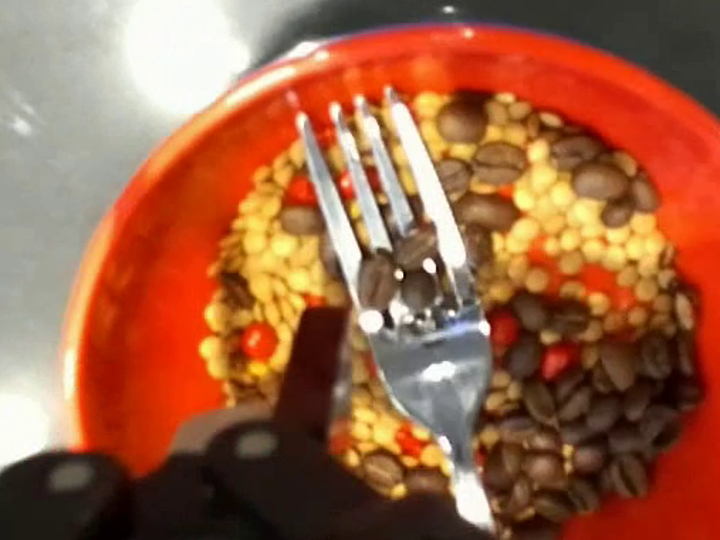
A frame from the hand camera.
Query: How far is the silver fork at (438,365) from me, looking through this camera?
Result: 224 mm
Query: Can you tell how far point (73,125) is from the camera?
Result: 231 mm
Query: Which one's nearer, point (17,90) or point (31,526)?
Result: Point (31,526)
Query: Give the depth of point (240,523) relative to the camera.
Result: 109 mm
